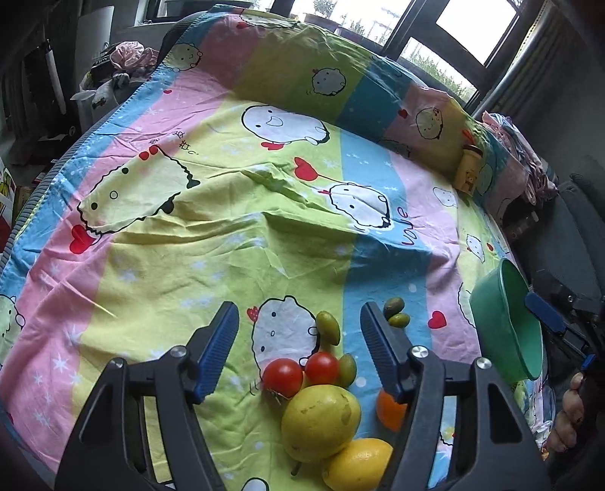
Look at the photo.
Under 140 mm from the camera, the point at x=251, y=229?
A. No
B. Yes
A.
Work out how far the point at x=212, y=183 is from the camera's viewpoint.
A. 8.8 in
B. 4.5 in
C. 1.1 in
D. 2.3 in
A.
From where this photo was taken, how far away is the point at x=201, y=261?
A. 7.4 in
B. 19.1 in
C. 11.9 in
A.
